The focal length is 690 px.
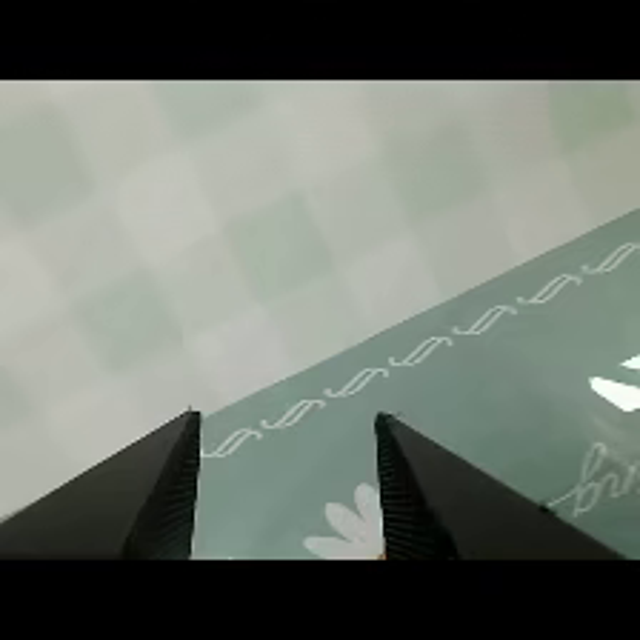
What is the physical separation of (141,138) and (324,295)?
107 millimetres

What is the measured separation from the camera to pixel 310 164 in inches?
12.03

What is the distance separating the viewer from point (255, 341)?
0.324m

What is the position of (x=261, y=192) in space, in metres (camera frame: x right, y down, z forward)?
(-0.016, -0.062, 0.306)

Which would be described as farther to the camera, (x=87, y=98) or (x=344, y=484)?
(x=344, y=484)

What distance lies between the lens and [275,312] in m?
0.321

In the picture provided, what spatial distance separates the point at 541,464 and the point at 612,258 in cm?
11.3

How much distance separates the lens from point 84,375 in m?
0.317

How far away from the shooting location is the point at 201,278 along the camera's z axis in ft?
1.024

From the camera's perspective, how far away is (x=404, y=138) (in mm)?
309

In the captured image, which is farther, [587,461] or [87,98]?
[587,461]

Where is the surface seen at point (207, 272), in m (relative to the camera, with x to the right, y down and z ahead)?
(-0.041, -0.026, 0.312)

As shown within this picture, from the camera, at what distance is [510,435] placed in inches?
14.05

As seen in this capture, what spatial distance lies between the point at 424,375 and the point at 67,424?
0.174 meters

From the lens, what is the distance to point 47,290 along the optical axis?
11.96 inches

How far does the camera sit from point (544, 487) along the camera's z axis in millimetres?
368

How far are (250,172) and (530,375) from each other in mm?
173

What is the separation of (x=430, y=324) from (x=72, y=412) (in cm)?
17.5

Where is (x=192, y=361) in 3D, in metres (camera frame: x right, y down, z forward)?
(-0.049, 0.014, 0.323)

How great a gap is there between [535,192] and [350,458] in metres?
0.158
